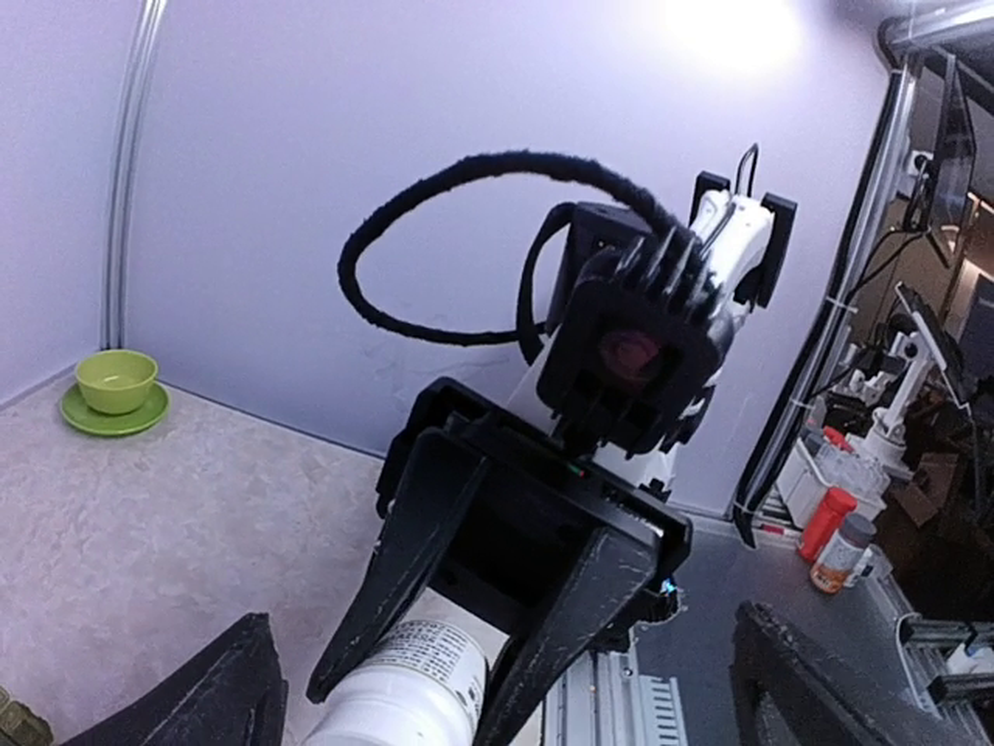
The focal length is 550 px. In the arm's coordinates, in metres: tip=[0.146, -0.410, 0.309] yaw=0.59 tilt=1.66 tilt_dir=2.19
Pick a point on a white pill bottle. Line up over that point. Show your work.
White pill bottle: at (415, 692)
Going straight down, the gripper lands at: (477, 713)
Error right in the image ≈ -0.014 m
Error up in the image ≈ -0.001 m
Image right, in the arm's axes = (cos(yaw), sin(yaw)) = (cos(0.59), sin(0.59)) = (0.831, 0.556)
Image up, in the arm's axes = (-sin(yaw), cos(yaw)) = (-0.556, 0.831)
Move = error right · image right + error up · image up = -0.014 · (0.831, 0.556) + (-0.001) · (-0.556, 0.831) = (-0.011, -0.009) m
New position = tip + move = (0.146, -0.410) + (-0.011, -0.009) = (0.135, -0.419) m
Distance to move = √((-0.011)² + (-0.009)²) = 0.014 m
Lined up to begin with (within 0.02 m)? 0.014 < 0.02, so yes
